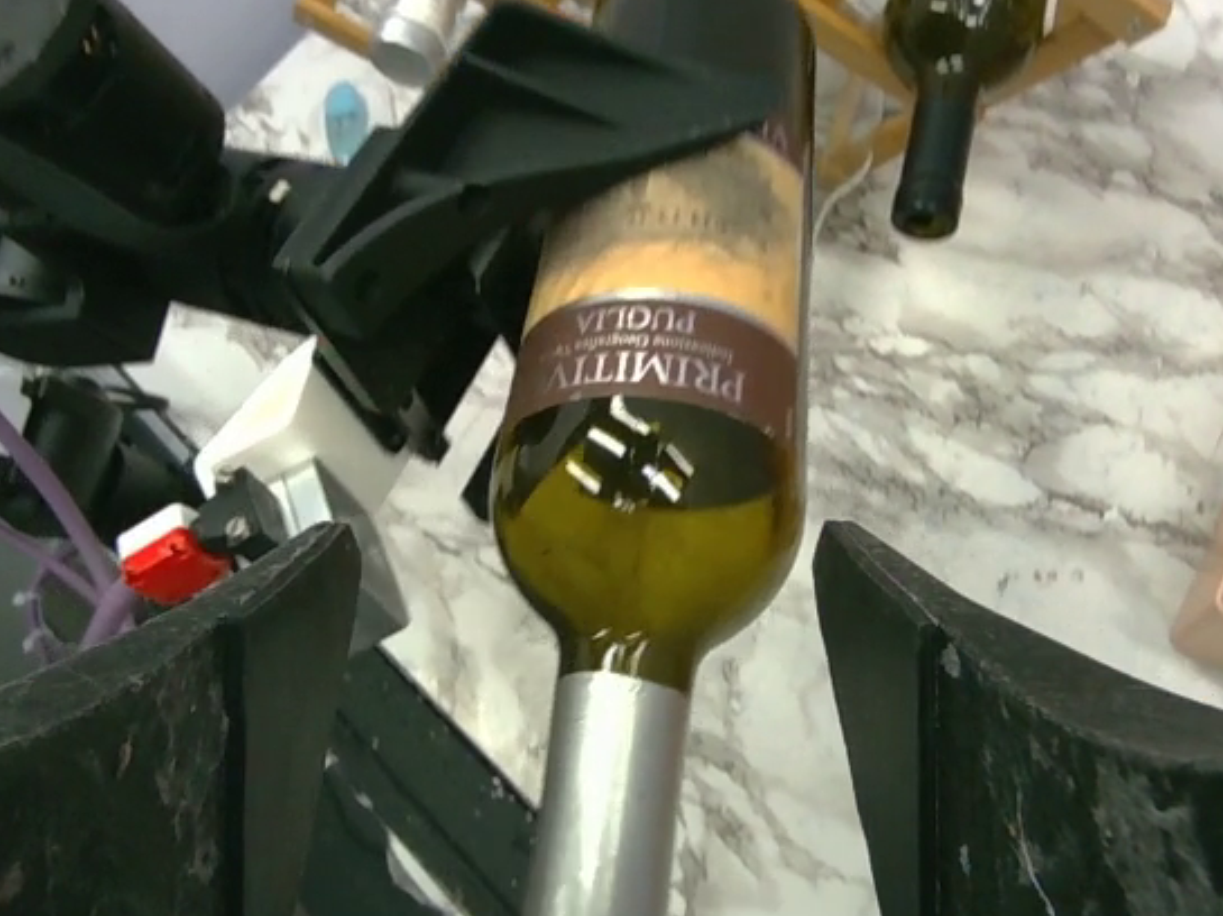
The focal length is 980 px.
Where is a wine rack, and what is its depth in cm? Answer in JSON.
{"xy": [1111, 3], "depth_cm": 42.0}
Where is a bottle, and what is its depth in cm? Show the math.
Position in the image: (649, 454)
Opposite edges: (498, 446), (803, 454)
Size in the image = sqrt((803 - 498)^2 + (454 - 446)^2) = 305 px
Real size ≈ 6.9 cm
Depth = focal length * real size / size in the image = 980 * 6.9 / 305 = 22.2 cm
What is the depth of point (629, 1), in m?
0.276
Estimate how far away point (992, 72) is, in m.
0.444
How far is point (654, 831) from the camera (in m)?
0.185
